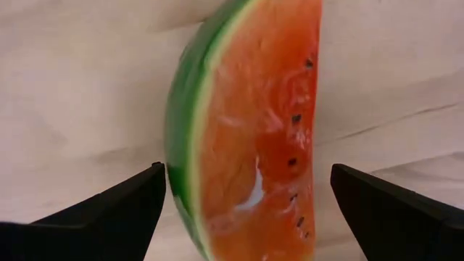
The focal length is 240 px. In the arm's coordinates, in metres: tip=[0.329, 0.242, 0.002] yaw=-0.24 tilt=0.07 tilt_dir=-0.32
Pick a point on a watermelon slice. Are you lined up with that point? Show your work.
Watermelon slice: at (250, 130)
Going straight down, the gripper lands at: (253, 171)
Gap right in the picture ~ -0.006 m
Gap up in the picture ~ 0.028 m
Picture right, in the arm's axes = (cos(yaw), sin(yaw)) = (cos(-0.24), sin(-0.24)) = (0.971, -0.238)
Picture up, in the arm's axes = (-sin(yaw), cos(yaw)) = (0.238, 0.971)
Move = gap right * picture right + gap up * picture up = -0.006 * (0.971, -0.238) + 0.028 * (0.238, 0.971) = (0.001, 0.029) m
New position = tip + move = (0.329, 0.242) + (0.001, 0.029) = (0.330, 0.271) m
Length of the move = sqrt(0.001**2 + 0.029**2) = 0.029 m
Lined up (within 0.02 m)? 0.029 >= 0.02, so no
